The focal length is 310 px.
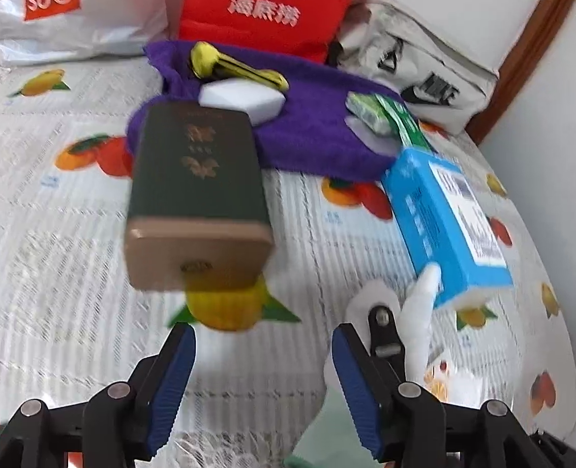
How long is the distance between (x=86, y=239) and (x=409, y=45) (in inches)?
20.31

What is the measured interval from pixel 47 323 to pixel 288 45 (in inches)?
17.67

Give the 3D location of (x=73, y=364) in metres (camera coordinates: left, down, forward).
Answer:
(0.121, 0.074, 0.136)

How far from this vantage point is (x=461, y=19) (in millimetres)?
481

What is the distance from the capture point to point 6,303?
134 millimetres

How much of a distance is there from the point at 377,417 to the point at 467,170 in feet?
1.75

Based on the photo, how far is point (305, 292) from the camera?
0.731ft

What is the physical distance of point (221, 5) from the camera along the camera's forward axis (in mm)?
341

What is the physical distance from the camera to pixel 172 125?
187mm

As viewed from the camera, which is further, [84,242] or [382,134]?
[382,134]

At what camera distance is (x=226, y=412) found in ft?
0.51

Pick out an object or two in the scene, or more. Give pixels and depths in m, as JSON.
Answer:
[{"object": "purple towel", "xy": [309, 126], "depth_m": 0.348}, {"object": "dark green box", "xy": [198, 182], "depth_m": 0.165}, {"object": "grey Nike pouch", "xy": [421, 75], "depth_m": 0.443}, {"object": "white sponge", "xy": [243, 101], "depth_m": 0.277}, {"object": "green cloth", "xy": [330, 451], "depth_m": 0.152}]

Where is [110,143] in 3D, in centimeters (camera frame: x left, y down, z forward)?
(15.8, -8.5, 24.1)

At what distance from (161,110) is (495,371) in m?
0.38

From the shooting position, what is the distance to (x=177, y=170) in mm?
166

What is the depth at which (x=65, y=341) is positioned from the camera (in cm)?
14.1

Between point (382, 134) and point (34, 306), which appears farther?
point (382, 134)

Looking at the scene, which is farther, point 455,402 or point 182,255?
point 455,402
